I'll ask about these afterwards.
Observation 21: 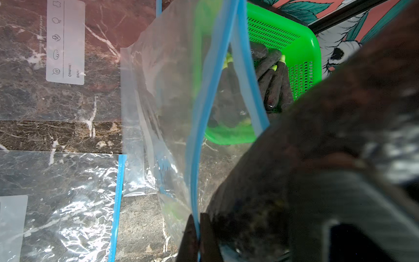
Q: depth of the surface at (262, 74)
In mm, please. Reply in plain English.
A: It's 454 millimeters away.
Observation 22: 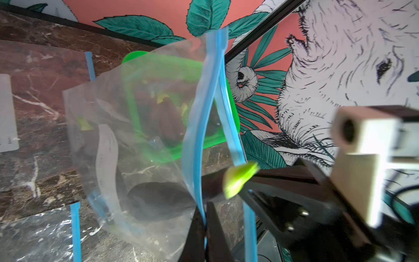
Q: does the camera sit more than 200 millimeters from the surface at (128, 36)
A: yep
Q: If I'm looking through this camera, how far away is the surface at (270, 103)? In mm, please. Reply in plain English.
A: I'd estimate 651 millimeters.
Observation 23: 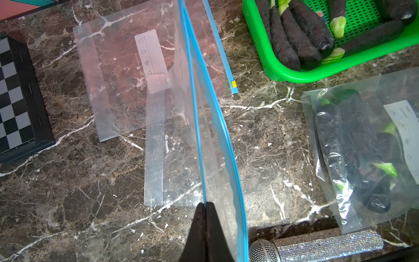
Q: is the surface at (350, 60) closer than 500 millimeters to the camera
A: yep
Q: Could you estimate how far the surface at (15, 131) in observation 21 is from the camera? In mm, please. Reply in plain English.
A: Somewhere near 235 millimeters.
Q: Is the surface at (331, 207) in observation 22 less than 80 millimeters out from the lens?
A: nope
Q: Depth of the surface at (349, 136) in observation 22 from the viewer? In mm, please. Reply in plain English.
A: The camera is 107 millimeters from the surface at (349, 136) in observation 22.
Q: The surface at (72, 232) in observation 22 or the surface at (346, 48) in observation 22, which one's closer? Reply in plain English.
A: The surface at (72, 232) in observation 22 sits closer.
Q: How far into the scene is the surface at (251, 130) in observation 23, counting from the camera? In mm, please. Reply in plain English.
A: Around 320 millimeters.
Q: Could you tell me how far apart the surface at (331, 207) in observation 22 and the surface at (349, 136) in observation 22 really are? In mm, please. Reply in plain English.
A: ~53 millimeters
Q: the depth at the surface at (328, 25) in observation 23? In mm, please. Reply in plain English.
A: Close to 332 millimeters.
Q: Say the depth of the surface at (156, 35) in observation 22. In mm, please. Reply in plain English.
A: Roughly 534 millimeters from the viewpoint.
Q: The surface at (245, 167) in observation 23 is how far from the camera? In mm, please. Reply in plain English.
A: Roughly 313 millimeters.
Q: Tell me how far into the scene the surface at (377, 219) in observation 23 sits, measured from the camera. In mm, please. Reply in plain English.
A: About 272 millimeters.
